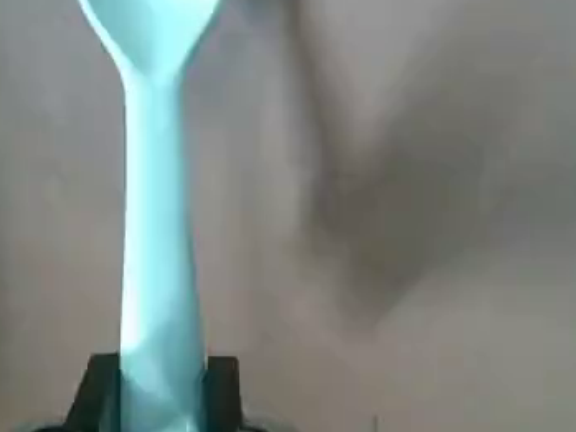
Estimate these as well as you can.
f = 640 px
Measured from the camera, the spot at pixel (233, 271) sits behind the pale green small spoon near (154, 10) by 8.5 cm.
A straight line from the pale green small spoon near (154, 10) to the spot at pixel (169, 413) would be 8.4 cm long.
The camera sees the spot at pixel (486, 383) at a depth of 20.6 cm.
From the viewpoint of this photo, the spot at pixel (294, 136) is 17.0 cm away.
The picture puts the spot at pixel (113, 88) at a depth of 17.7 cm.
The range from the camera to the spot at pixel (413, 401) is 22.0 cm.
